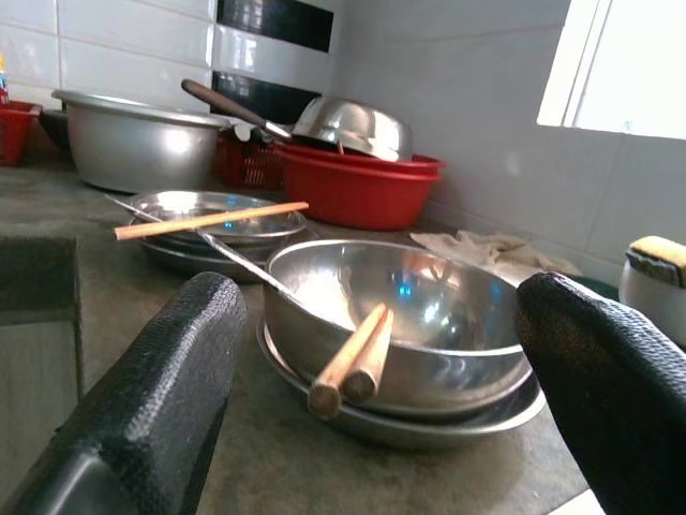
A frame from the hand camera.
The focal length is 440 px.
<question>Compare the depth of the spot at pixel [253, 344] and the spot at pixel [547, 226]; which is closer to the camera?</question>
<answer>The spot at pixel [253, 344]</answer>
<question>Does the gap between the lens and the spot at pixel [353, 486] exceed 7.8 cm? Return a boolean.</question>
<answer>True</answer>
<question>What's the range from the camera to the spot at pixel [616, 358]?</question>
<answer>About 6.7 cm</answer>
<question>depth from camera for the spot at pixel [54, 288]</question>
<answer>About 43.0 cm</answer>
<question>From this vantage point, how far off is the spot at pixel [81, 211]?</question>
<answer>About 50.7 cm</answer>
